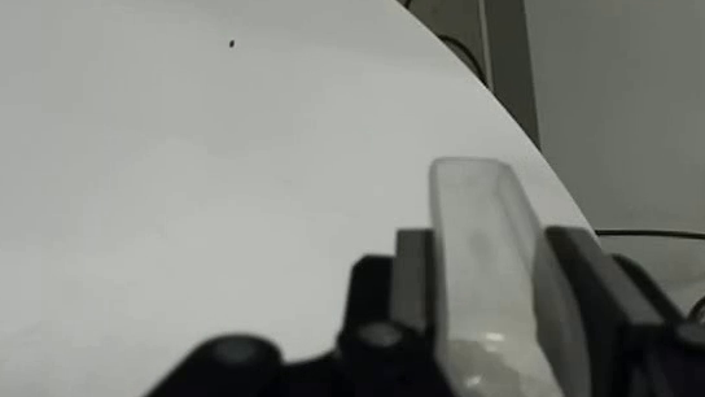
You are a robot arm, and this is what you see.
| sensor-to-pixel (644,83) distance | 167.7cm. |
| pixel (205,265) range from camera | 38.6cm. |
| pixel (156,13) z distance from camera | 39.9cm. |
| pixel (246,354) distance from lens | 11.9cm. |
| camera proximity pixel (570,84) vs pixel (187,79) | Pixel (187,79). |
| estimated depth of pixel (171,5) | 40.5cm. |
